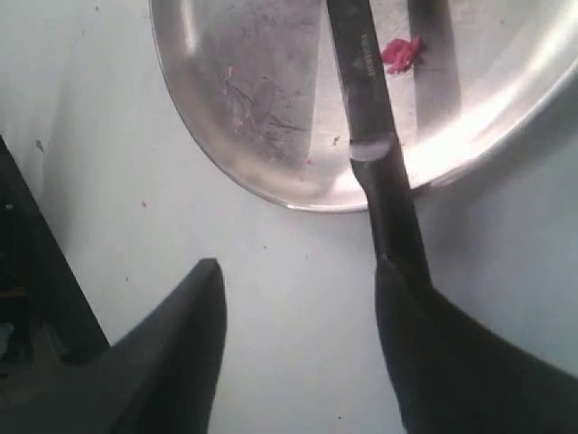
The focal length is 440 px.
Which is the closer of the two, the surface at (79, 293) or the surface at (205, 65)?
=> Measured from the camera, the closer of the surface at (79, 293) and the surface at (205, 65) is the surface at (205, 65).
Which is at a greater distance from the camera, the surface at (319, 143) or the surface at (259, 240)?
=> Given the surface at (319, 143) and the surface at (259, 240), the farther one from the lens is the surface at (259, 240).
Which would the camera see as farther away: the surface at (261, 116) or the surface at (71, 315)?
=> From the camera's viewpoint, the farther of the surface at (261, 116) and the surface at (71, 315) is the surface at (71, 315).
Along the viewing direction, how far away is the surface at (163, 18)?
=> The surface at (163, 18) appears at a camera distance of 27.7 centimetres.
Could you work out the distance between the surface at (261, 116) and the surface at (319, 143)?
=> Between the surface at (261, 116) and the surface at (319, 143), the distance is 4.0 centimetres.
